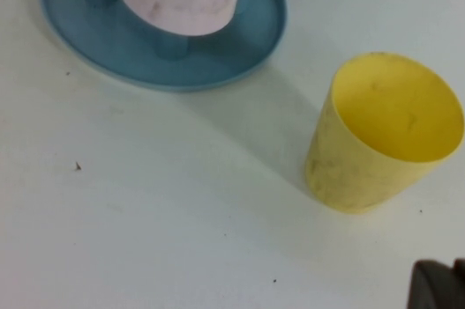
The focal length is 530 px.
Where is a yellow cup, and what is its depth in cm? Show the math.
Position in the image: (392, 121)
Edges: (306, 177), (440, 78)
Span in the image = √((440 − 306)² + (177 − 78)²) = 167 px
True span ≈ 10.0 cm
Distance from the camera = focal length × true span / span in the image = 530 × 10.0 / 167 = 31.7 cm
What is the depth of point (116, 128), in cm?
35.1
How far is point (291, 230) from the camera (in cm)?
33.5
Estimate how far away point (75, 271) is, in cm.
29.6
